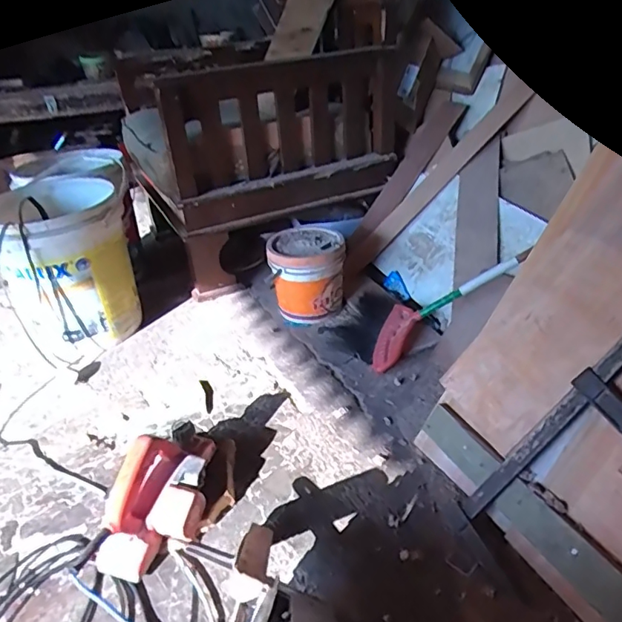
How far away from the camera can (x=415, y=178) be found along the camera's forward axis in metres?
1.549

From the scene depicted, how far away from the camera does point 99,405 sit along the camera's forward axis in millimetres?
1163

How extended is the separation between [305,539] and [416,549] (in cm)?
17.6

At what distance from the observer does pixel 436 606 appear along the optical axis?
741mm

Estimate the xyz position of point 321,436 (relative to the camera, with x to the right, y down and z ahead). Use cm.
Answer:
(2.0, 24.8, 104.3)

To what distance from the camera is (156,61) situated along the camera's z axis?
169.4cm

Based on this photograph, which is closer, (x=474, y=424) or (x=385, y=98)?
(x=474, y=424)

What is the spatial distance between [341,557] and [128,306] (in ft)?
2.837

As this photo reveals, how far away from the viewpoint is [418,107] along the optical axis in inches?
64.99

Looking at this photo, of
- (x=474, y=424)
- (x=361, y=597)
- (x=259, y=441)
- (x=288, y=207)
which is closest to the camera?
(x=361, y=597)

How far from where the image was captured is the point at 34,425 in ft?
3.732

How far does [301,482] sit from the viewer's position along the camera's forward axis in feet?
3.112

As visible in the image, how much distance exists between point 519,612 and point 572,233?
570 mm

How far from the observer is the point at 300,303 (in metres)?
1.365

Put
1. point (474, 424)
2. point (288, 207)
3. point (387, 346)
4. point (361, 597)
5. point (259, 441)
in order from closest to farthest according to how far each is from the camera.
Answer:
1. point (361, 597)
2. point (474, 424)
3. point (259, 441)
4. point (387, 346)
5. point (288, 207)

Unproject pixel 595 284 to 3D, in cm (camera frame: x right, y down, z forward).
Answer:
(43.0, -4.0, 79.4)

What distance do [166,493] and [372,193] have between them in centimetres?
110.0

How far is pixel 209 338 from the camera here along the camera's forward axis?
135.8cm

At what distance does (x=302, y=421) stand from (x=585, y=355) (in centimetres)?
54.9

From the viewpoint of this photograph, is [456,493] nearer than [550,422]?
No

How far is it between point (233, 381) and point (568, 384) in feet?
2.332

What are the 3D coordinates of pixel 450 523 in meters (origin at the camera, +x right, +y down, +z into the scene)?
(0.225, 0.344, 0.849)

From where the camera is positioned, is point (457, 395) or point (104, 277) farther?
point (104, 277)
